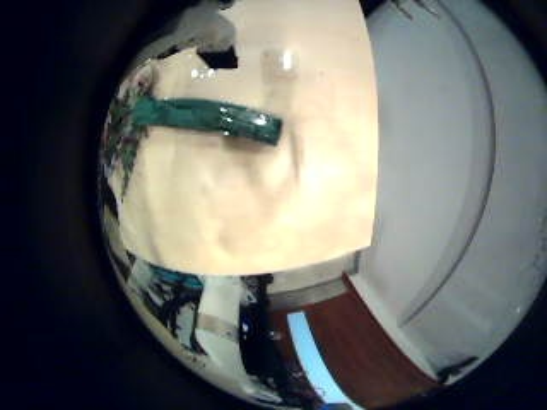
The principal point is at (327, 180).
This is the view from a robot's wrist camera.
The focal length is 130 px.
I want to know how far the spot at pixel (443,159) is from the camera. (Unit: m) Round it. 0.43m
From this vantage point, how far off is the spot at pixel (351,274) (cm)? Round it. 133cm
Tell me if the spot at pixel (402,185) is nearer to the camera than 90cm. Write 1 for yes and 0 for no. 1
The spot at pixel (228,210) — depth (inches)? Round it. 6in
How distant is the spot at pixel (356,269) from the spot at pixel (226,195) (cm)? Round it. 168cm
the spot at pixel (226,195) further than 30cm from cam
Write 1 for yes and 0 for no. 0
